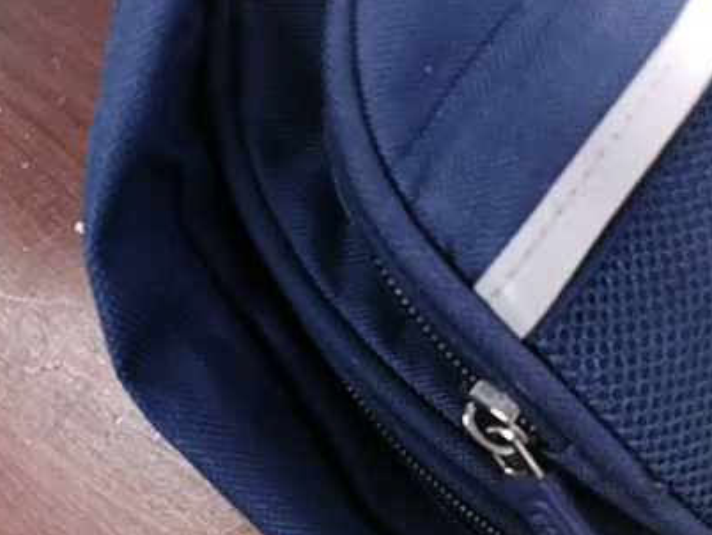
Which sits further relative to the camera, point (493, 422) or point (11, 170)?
point (11, 170)

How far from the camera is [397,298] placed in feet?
0.276

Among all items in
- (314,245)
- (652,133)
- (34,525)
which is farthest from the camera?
(34,525)

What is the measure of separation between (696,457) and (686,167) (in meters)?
0.040

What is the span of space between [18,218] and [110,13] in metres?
0.060

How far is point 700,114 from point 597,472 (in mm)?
51

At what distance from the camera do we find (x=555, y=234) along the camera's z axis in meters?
0.071

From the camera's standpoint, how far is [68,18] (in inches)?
5.70

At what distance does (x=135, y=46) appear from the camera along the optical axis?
77 mm

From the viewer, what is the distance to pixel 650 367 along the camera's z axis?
0.072 meters

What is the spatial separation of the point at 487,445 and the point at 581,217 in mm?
33

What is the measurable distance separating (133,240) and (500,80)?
5.7 centimetres

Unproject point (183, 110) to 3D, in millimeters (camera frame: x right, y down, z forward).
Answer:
(-28, -26, 94)

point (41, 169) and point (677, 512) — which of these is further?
point (41, 169)

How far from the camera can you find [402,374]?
8.8 cm

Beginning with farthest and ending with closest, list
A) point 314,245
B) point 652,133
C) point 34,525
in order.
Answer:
point 34,525 → point 314,245 → point 652,133

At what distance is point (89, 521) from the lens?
130 mm

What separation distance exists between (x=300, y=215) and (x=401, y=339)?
0.025 meters

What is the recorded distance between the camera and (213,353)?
9.4 centimetres

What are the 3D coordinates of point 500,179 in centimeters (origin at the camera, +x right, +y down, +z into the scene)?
(1.8, -1.1, 7.3)

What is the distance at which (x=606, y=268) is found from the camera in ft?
0.237

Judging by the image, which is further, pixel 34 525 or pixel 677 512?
pixel 34 525

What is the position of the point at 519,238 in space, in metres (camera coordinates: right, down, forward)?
(0.020, -0.004, 0.072)
